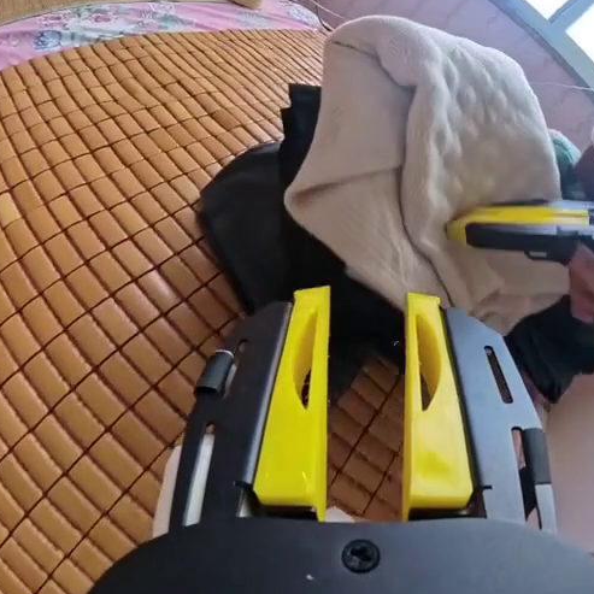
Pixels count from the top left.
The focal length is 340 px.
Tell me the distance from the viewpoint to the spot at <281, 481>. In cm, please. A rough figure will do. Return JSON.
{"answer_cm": 7}
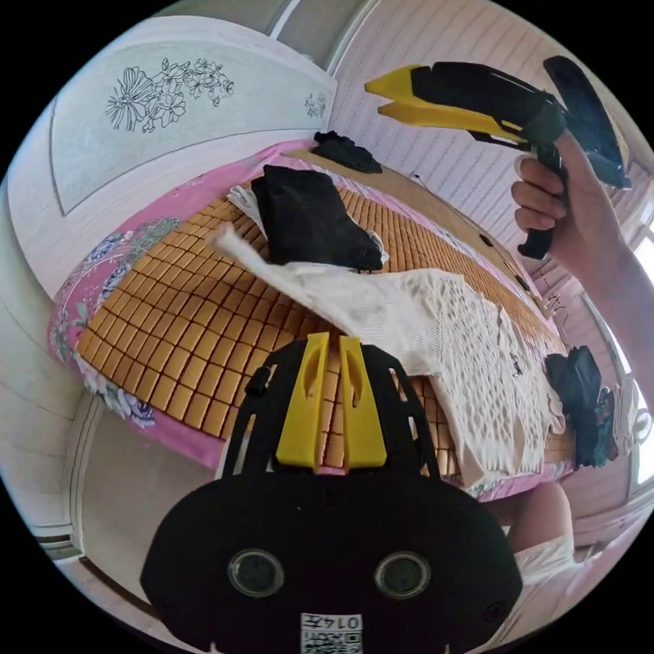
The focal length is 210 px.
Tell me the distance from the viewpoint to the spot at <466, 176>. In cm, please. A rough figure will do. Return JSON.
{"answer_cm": 122}
